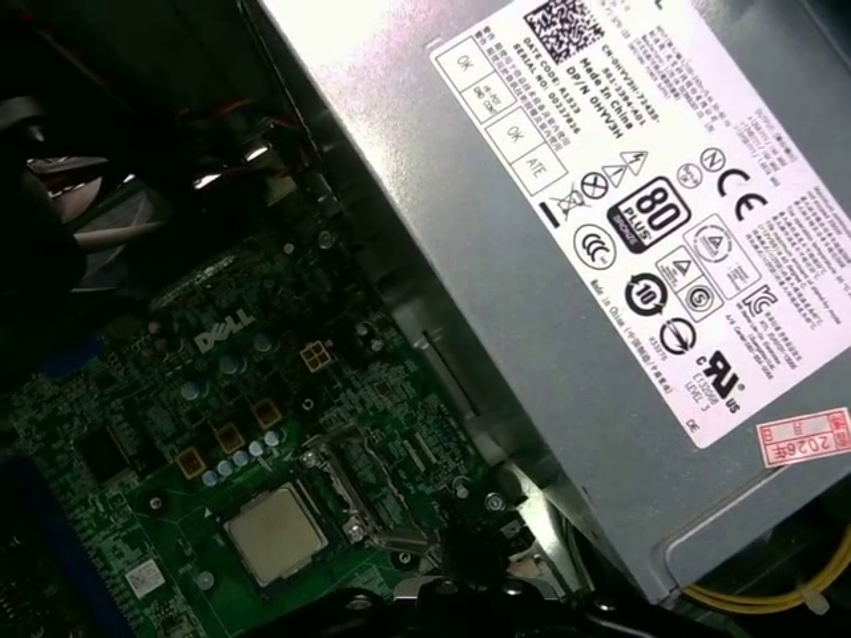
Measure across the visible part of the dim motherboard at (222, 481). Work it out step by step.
Real size ≈ 16.0 cm
Edge pixels: (92, 562), (419, 360)
Size in the image = √((419 - 92)² + (562 - 360)²) = 384 px
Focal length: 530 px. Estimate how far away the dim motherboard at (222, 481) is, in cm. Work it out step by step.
Distance from the camera = focal length × real size / size in the image = 530 × 16.0 / 384 = 22.1 cm
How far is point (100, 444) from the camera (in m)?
0.219
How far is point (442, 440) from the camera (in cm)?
22.3
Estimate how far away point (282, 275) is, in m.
0.227
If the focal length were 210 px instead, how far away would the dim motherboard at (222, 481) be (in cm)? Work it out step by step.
Distance from the camera = focal length × real size / size in the image = 210 × 16.0 / 384 = 8.8 cm
